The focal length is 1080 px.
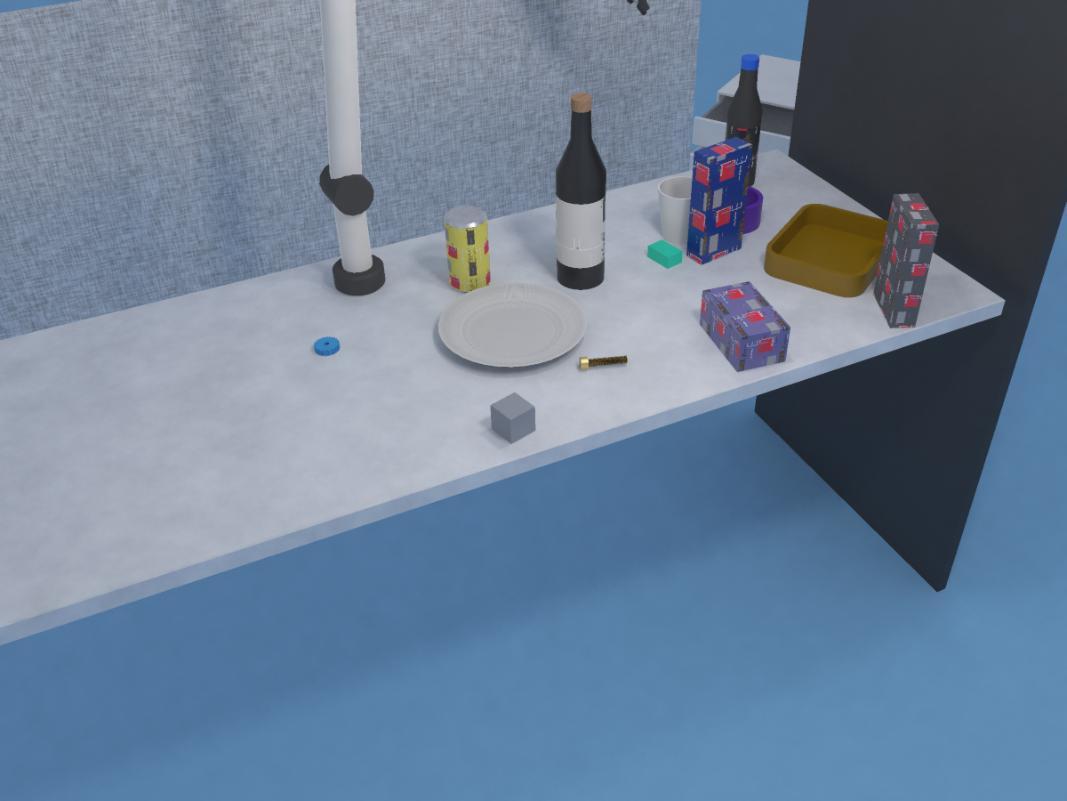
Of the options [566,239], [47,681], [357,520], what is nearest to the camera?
[357,520]

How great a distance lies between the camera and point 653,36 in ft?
7.198

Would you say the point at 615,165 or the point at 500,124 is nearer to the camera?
the point at 500,124

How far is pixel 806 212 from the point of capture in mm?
1822

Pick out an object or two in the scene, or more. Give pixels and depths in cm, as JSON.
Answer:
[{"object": "block", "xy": [664, 254], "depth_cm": 174.1}]

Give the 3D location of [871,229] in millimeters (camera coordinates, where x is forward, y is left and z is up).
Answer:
(1790, -561, 284)

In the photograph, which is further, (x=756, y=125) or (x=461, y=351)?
(x=756, y=125)

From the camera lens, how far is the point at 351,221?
5.370ft

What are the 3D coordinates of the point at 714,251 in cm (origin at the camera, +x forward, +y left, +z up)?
(175.2, -29.3, 24.2)

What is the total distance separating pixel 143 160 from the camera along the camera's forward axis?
1893 millimetres

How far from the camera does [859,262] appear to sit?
5.709 ft

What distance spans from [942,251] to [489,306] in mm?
769

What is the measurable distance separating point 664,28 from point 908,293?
0.915 m

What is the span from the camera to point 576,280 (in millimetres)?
1693

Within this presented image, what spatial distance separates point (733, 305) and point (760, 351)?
0.267 ft

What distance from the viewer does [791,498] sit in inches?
89.93

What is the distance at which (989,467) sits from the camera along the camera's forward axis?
2.346 m

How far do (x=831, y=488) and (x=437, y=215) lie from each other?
1.012 m
